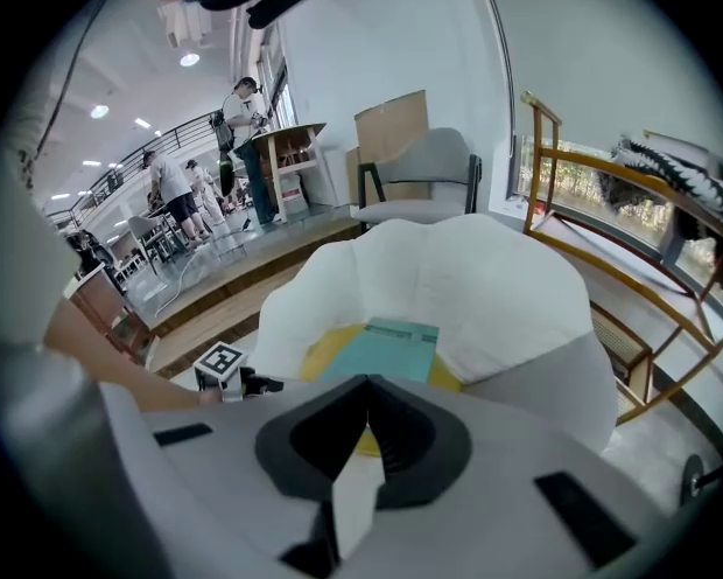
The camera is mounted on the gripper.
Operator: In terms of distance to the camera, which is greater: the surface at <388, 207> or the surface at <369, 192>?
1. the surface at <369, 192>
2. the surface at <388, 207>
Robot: 1
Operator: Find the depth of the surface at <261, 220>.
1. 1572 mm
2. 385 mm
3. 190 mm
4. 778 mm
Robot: 1
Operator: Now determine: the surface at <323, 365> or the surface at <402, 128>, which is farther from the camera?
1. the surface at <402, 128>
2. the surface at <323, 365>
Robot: 1
